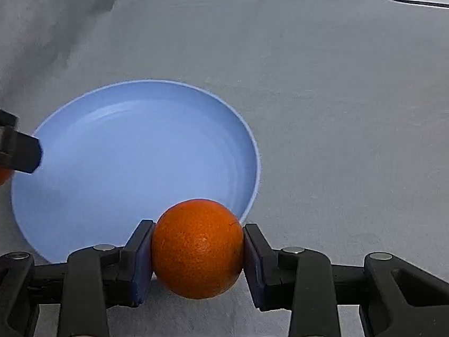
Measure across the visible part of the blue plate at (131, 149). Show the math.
Real span ~ 19.9 cm
Edge pixels: (11, 189), (253, 137)
Apparent span = sqrt((253 - 11)**2 + (189 - 137)**2) = 248 px
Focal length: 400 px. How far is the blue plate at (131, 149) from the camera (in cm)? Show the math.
Distance from the camera = focal length * real span / apparent span = 400 * 19.9 / 248 = 32.1 cm
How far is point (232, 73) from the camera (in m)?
0.41
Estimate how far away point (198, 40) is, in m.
0.46
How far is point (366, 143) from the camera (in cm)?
33.5
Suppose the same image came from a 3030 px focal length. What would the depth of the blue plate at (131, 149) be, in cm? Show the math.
Distance from the camera = focal length * real span / apparent span = 3030 * 19.9 / 248 = 243.1 cm
